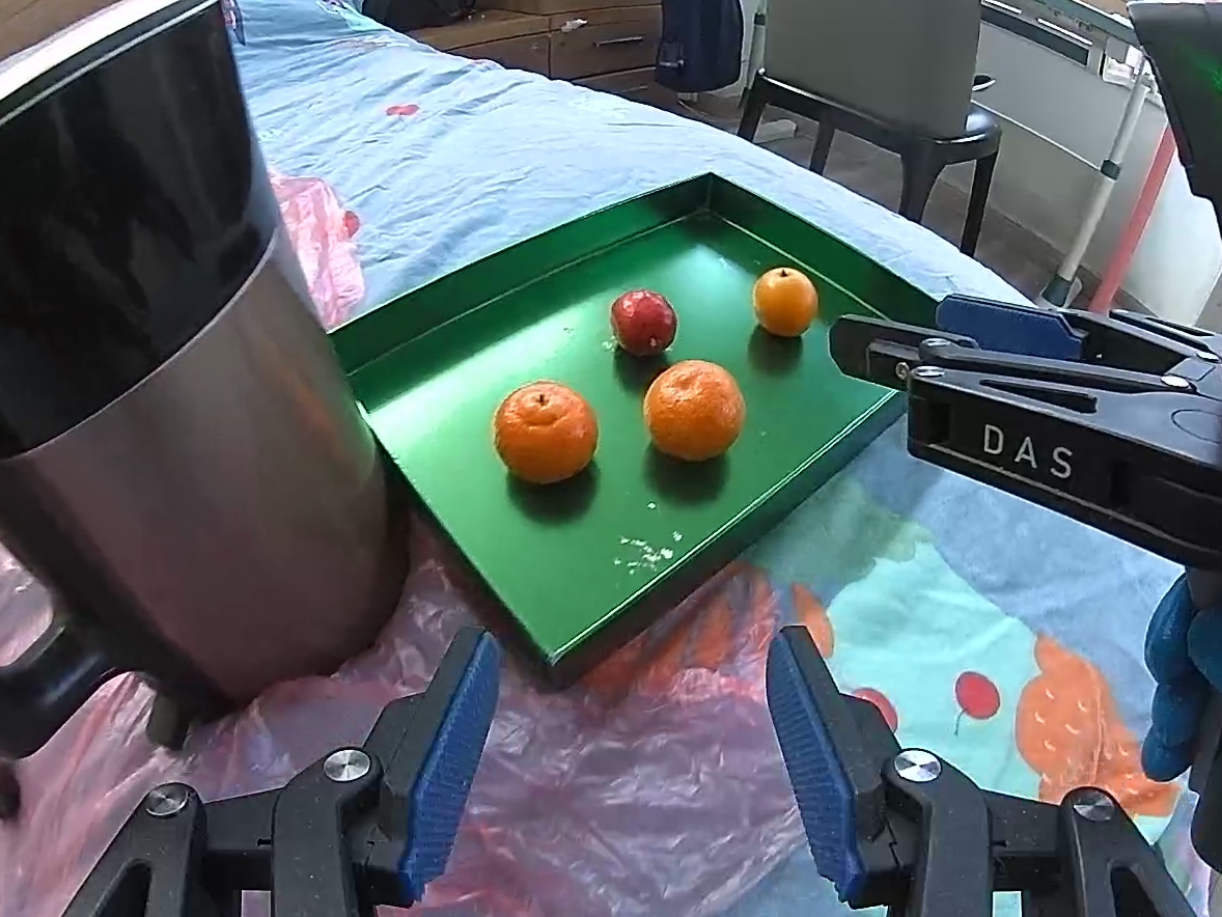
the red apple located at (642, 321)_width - 34 mm.
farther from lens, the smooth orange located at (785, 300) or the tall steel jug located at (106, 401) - The smooth orange.
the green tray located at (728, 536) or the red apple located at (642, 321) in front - The green tray.
